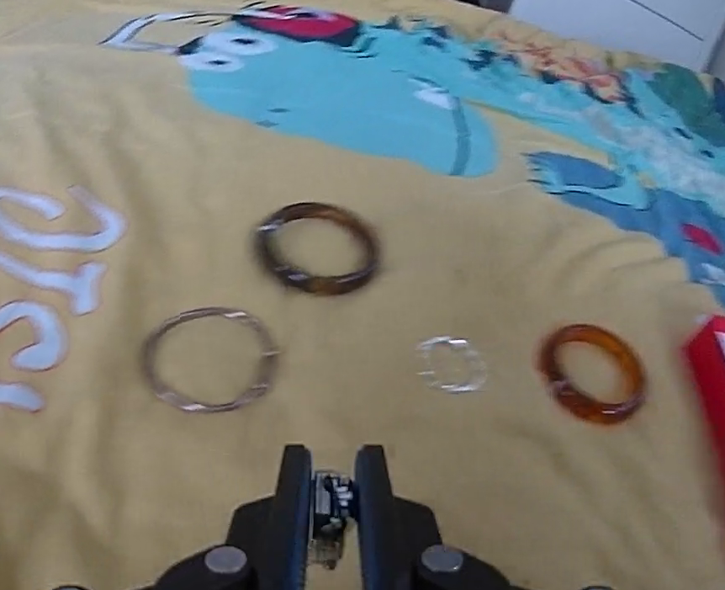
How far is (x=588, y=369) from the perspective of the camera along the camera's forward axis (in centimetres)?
30.9

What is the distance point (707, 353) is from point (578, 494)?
0.17m

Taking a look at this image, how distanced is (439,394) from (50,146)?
0.33m

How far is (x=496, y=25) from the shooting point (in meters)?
0.99

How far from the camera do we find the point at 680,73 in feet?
3.08

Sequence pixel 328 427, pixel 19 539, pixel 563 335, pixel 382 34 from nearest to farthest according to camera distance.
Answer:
pixel 19 539
pixel 328 427
pixel 563 335
pixel 382 34

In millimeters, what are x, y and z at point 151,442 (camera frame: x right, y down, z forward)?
(-93, 64, 208)

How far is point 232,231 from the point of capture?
0.32 m

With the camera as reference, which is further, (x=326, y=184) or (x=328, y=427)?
(x=326, y=184)

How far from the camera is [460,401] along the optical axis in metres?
0.27

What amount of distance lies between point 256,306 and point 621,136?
609mm

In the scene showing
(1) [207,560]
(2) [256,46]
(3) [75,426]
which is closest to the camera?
(1) [207,560]

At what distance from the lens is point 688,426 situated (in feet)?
0.95

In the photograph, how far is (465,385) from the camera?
27.5cm

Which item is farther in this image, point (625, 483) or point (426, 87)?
point (426, 87)

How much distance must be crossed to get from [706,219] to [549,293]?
1.207 ft

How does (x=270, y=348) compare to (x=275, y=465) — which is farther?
(x=270, y=348)

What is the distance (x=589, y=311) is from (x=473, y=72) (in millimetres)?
458

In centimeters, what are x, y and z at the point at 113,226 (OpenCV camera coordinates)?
(-15.4, -4.4, 29.4)

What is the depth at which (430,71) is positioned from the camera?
62.7cm

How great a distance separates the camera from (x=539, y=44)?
3.198ft

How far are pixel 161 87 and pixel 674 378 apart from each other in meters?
0.50

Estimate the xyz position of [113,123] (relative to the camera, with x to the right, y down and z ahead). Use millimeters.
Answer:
(-201, -144, 373)
